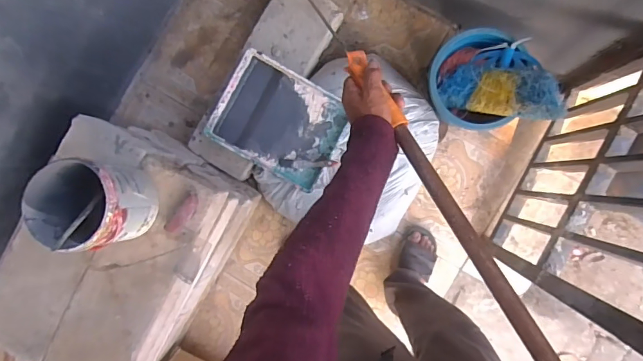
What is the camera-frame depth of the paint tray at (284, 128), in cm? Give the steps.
Opposite edges: (223, 89), (341, 155)
Physical size across the line of sight ≈ 38.8 cm
Size in the image = √((341 − 223)² + (155 − 89)²) = 135 px
Focal length ≈ 410 px
Distance = focal length × physical size ÷ size in the image = 410 × 38.8 ÷ 135 = 117.8 cm
